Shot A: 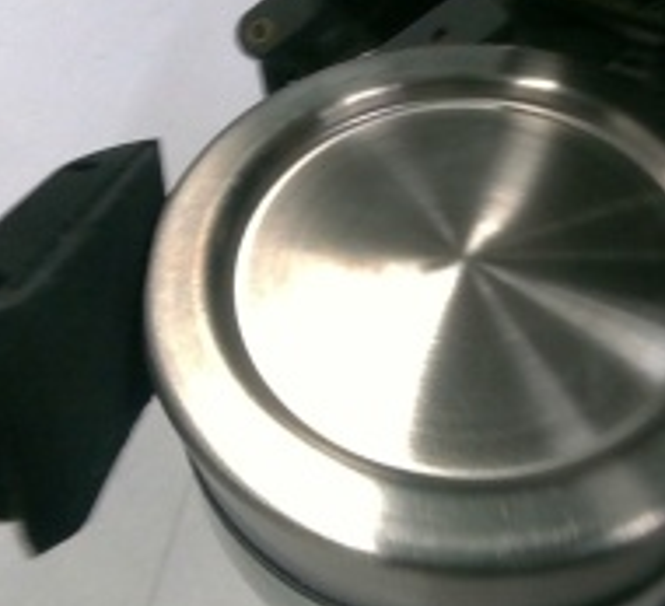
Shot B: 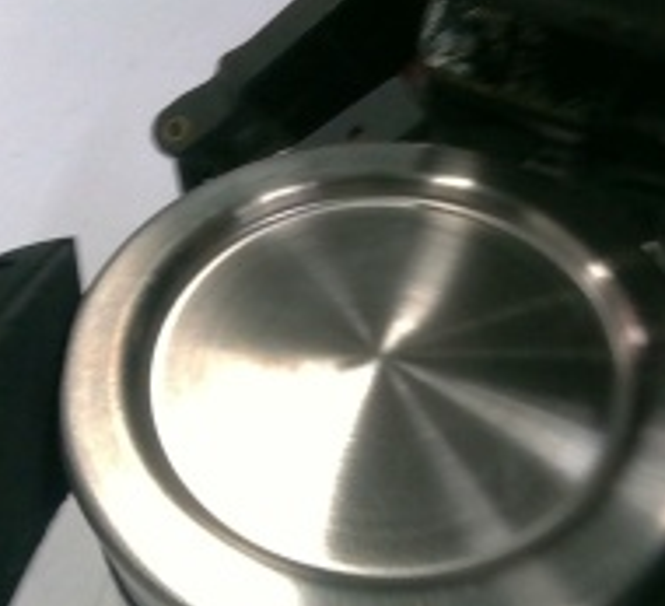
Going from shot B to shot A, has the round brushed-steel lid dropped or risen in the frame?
risen

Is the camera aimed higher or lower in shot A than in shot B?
lower

